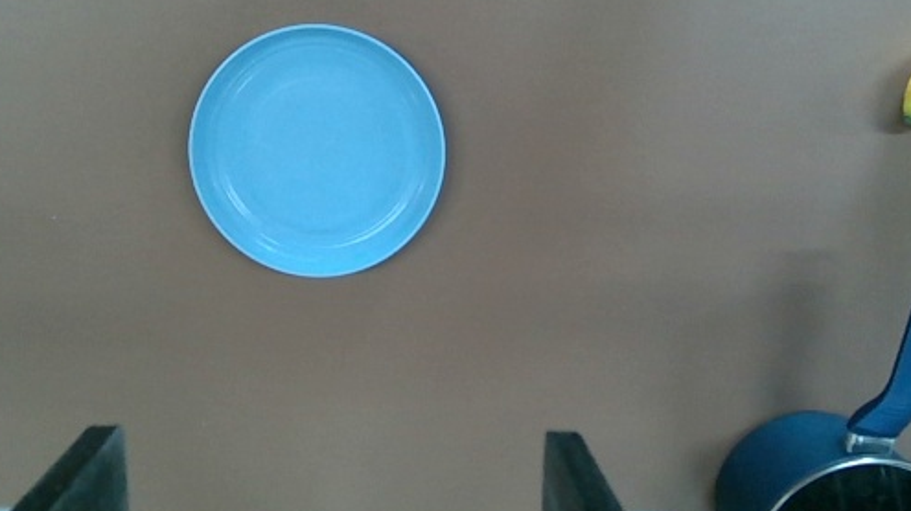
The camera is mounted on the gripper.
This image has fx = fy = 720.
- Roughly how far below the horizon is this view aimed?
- approx. 72°
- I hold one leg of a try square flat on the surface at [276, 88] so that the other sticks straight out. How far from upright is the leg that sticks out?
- approx. 5°
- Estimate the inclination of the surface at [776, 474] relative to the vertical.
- approx. 6°
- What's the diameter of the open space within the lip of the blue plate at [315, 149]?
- approx. 18.5 cm
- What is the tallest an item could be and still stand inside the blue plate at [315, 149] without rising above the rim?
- approx. 1.1 cm
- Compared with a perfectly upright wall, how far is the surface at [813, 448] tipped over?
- approx. 7°
